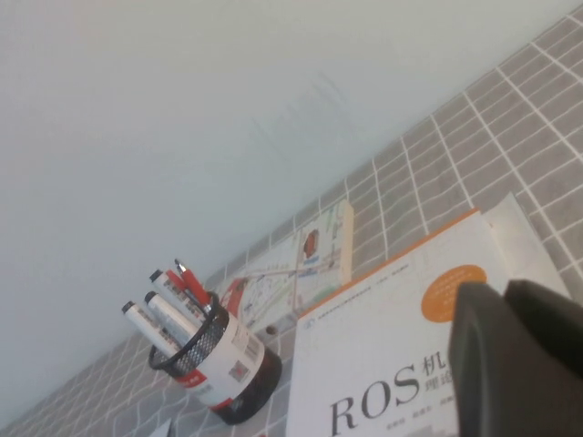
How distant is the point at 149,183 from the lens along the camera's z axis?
0.849 m

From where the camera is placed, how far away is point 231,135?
80.0 centimetres

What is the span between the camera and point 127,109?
31.17 inches

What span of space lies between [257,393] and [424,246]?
215mm

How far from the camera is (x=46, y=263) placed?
94.0cm

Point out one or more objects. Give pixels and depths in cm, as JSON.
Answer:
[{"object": "pen holder", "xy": [219, 364], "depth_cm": 51.2}]

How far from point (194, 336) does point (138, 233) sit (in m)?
0.430

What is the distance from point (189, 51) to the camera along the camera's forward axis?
0.744 metres

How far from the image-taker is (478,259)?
1.290 ft

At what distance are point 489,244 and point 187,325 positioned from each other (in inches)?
11.43

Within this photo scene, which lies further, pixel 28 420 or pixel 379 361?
pixel 28 420

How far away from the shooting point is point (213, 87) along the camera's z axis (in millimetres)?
767

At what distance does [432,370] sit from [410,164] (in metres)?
0.385

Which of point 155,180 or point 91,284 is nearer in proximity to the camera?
point 155,180

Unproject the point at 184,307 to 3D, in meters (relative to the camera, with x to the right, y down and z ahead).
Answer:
(-0.098, 0.081, 0.541)

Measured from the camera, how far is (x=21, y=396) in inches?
43.29

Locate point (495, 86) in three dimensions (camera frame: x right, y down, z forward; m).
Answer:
(0.258, -0.170, 0.680)

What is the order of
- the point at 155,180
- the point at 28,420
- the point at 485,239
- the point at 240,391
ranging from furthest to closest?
the point at 28,420, the point at 155,180, the point at 240,391, the point at 485,239
